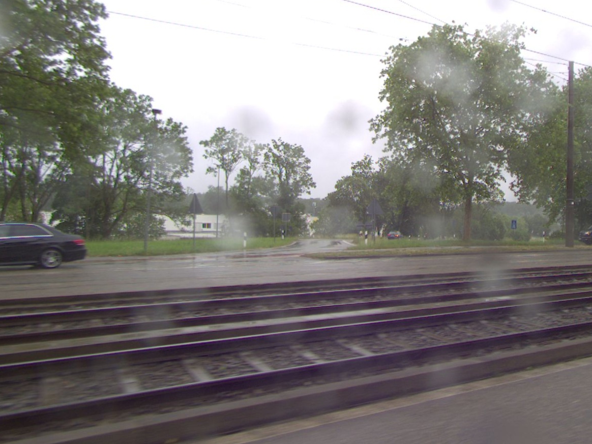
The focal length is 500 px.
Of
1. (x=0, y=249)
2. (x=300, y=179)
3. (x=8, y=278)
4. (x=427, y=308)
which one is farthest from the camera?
(x=300, y=179)

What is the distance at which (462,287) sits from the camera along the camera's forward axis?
11203 mm

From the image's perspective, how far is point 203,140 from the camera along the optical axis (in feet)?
233

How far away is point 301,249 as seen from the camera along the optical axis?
898 inches

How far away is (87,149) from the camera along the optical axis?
2337 cm

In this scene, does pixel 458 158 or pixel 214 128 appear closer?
pixel 458 158

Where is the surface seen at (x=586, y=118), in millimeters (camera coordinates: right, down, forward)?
(28830, -9867, 46522)

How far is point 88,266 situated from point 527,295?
12.2 meters

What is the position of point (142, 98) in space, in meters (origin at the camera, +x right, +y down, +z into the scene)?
(-15.03, -11.78, 51.89)

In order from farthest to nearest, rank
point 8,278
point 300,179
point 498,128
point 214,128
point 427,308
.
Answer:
point 300,179 > point 214,128 > point 498,128 > point 8,278 > point 427,308

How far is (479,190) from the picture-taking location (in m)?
30.3

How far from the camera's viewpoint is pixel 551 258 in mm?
17126

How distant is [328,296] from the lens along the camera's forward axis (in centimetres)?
999

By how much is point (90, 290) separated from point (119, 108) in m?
43.1

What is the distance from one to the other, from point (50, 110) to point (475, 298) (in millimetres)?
19965

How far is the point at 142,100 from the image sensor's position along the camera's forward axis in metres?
51.1

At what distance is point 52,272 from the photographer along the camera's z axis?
1420 centimetres

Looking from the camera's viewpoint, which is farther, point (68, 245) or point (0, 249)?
point (68, 245)

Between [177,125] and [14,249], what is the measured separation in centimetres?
3413

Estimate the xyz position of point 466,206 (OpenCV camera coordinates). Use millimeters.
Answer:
(11613, -986, 33017)

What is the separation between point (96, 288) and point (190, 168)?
42.2 m

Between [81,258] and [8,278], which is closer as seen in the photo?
[8,278]

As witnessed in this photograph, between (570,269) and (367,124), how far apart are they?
24437 mm
